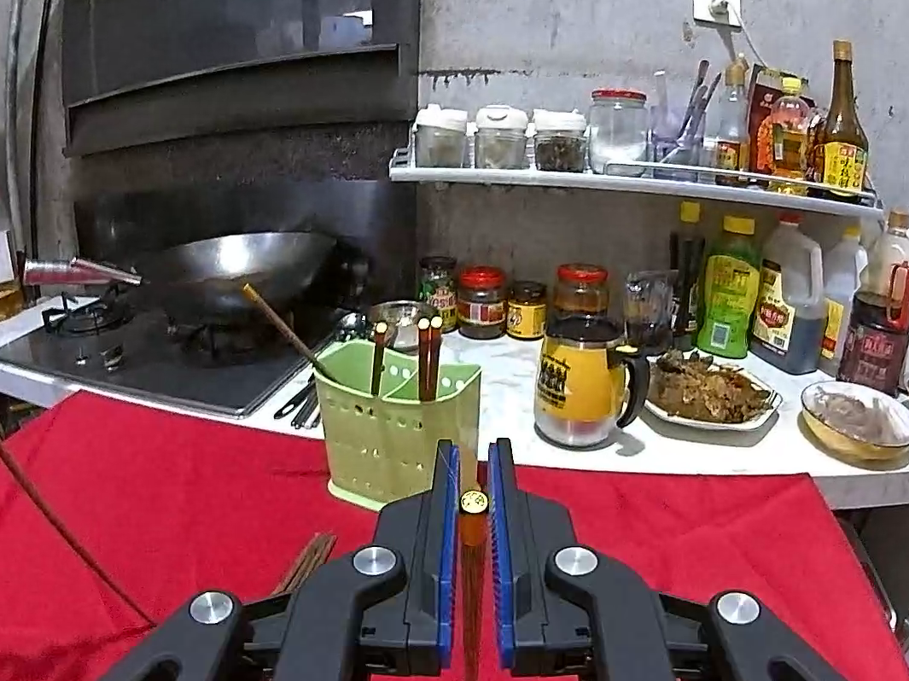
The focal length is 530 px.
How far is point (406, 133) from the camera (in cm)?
88.1
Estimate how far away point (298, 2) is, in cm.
76.9
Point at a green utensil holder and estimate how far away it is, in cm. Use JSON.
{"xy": [381, 444], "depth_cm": 44.3}
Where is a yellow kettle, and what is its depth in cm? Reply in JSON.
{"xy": [590, 382], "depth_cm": 54.8}
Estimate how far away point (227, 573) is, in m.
0.375
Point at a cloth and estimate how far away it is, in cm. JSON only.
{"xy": [248, 497], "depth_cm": 47.2}
